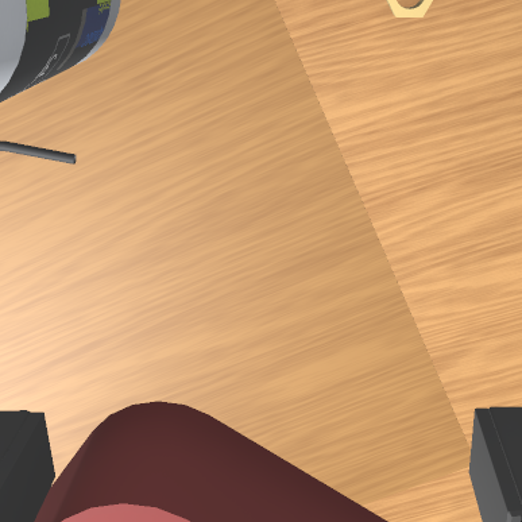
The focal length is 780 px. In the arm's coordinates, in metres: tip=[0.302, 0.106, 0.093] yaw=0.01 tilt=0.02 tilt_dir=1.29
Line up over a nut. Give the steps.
Nut: pixel (424, 0)
Going straight down, the gripper lands at: (290, 167)
Gap right in the image ≈ 0.048 m
Gap up in the image ≈ 0.061 m
Image right, in the arm's axes = (cos(yaw), sin(yaw)) = (cos(0.01), sin(0.01)) = (1.000, 0.010)
Image up, in the arm's axes = (-sin(yaw), cos(yaw)) = (-0.010, 1.000)
Move = gap right * image right + gap up * image up = 0.048 * (1.000, 0.010) + 0.061 * (-0.010, 1.000) = (0.047, 0.061) m
New position = tip + move = (0.302, 0.106) + (0.047, 0.061) = (0.349, 0.167) m
Length of the move = sqrt(0.047^2 + 0.061^2) = 0.077 m
Lined up before the move (within 0.02 m)? 0.077 >= 0.02, so no
